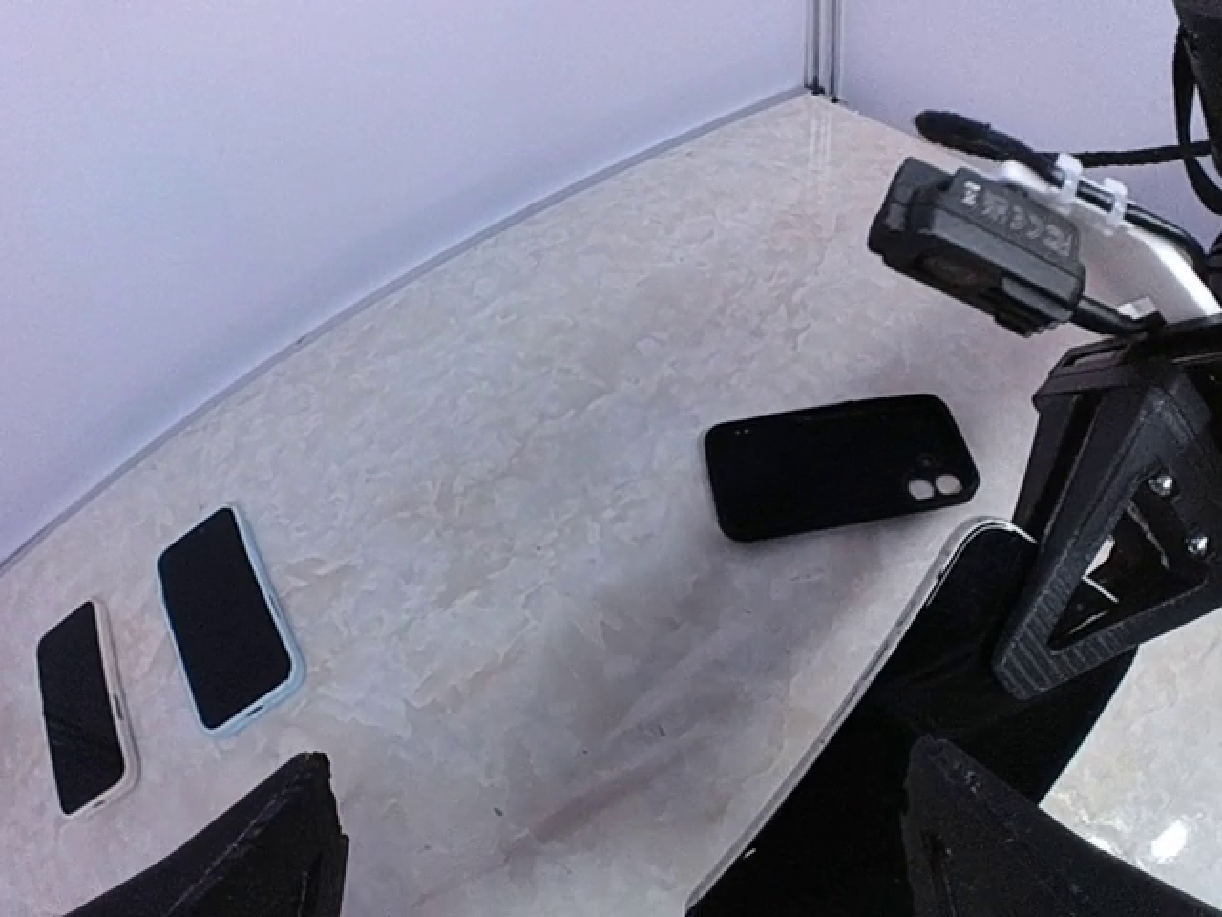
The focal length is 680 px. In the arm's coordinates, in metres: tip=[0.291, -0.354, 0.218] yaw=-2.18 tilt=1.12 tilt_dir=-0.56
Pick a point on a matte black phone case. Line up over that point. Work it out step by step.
Matte black phone case: pixel (833, 467)
Going straight down, the gripper lands at: (670, 867)
Error right in the picture ≈ 0.102 m
Error up in the picture ≈ 0.203 m
Picture right, in the arm's axes = (cos(yaw), sin(yaw)) = (cos(-2.18), sin(-2.18)) = (-0.572, -0.820)
Picture up, in the arm's axes = (-sin(yaw), cos(yaw)) = (0.820, -0.572)
Move = error right × picture right + error up × picture up = 0.102 × (-0.572, -0.820) + 0.203 × (0.820, -0.572) = (0.108, -0.200) m
Goal = tip + move = (0.291, -0.354) + (0.108, -0.200) = (0.399, -0.554) m
Distance to move = √(0.108² + (-0.200)²) = 0.227 m
Lined up already (within 0.02 m)? 0.227 ≥ 0.02, so no
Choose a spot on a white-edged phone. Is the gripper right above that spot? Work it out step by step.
White-edged phone: pixel (239, 658)
Going straight down, the gripper lands at: (670, 867)
Error right in the picture ≈ -0.238 m
Error up in the picture ≈ 0.101 m
Picture right, in the arm's axes = (cos(yaw), sin(yaw)) = (cos(-2.18), sin(-2.18)) = (-0.572, -0.820)
Picture up, in the arm's axes = (-sin(yaw), cos(yaw)) = (0.820, -0.572)
Move = error right × picture right + error up × picture up = -0.238 × (-0.572, -0.820) + 0.101 × (0.820, -0.572) = (0.219, 0.137) m
Goal = tip + move = (0.291, -0.354) + (0.219, 0.137) = (0.510, -0.217) m
Distance to move = √(0.219² + 0.137²) = 0.258 m
Lined up (within 0.02 m)? 0.258 ≥ 0.02, so no
